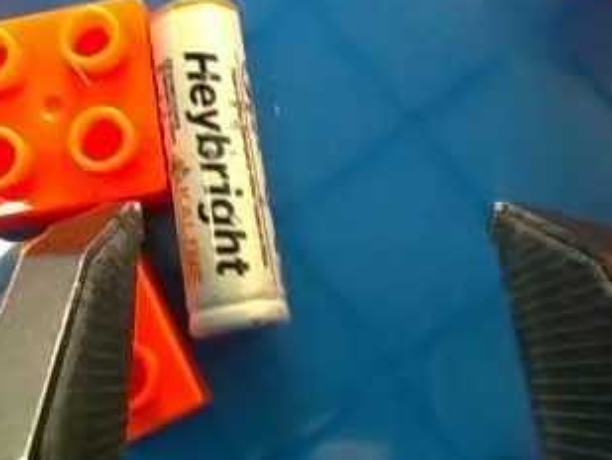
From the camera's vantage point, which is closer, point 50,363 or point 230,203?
point 50,363

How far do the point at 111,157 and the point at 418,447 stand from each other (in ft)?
0.208

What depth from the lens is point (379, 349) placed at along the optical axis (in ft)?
0.412

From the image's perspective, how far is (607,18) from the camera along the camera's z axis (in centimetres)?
13.8

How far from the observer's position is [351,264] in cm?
12.8

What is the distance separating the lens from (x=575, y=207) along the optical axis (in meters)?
0.132

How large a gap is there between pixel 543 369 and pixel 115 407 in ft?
0.166

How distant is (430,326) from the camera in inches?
4.98

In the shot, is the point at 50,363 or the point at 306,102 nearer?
the point at 50,363

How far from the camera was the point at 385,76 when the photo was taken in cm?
13.4

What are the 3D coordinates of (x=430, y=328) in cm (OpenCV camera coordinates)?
(1.9, 1.5, 12.7)

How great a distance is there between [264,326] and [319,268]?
15mm

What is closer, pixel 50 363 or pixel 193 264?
pixel 50 363

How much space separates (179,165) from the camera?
12.1 cm

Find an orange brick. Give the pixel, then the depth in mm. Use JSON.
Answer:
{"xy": [54, 110], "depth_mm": 119}

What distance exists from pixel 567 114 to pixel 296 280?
0.174 ft

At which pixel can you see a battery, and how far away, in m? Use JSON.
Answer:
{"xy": [218, 165], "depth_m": 0.121}

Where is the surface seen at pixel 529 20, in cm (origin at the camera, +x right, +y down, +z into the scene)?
(3.8, -3.6, 13.7)

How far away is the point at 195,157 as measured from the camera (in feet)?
0.395
